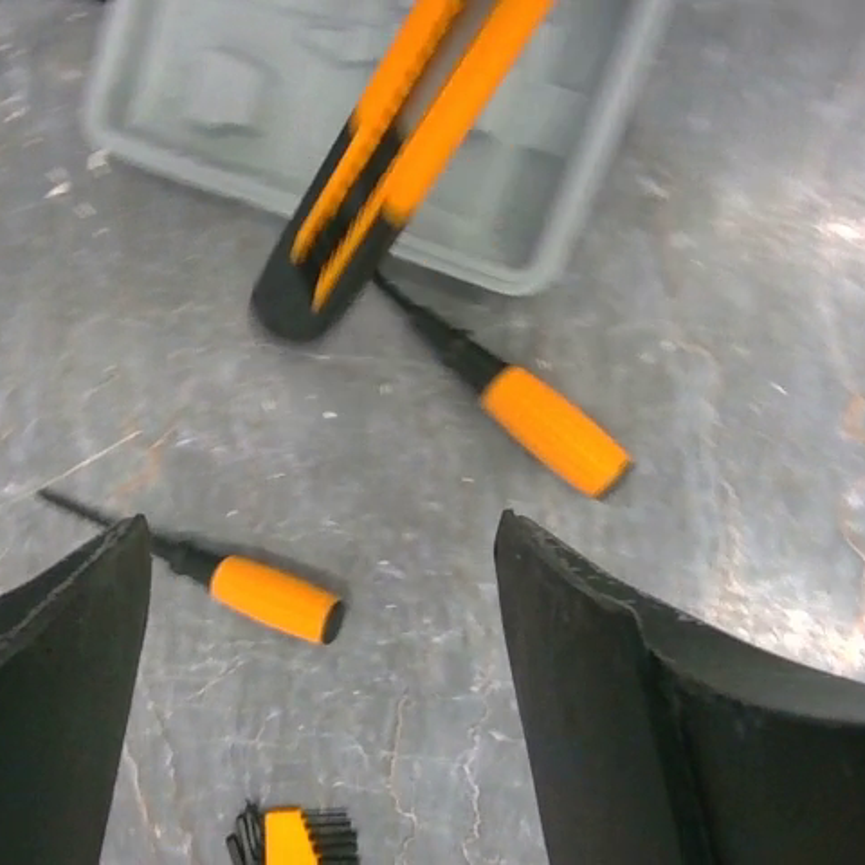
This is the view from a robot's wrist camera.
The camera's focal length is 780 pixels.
### How far is the screwdriver at <267, 593> from the end effector fingertips in inches? No need to be exact. Number only.
7

### how far the orange-and-black knife at <464, 36> from gripper fingers
Answer in inches. No need to be exact. Number only.
5

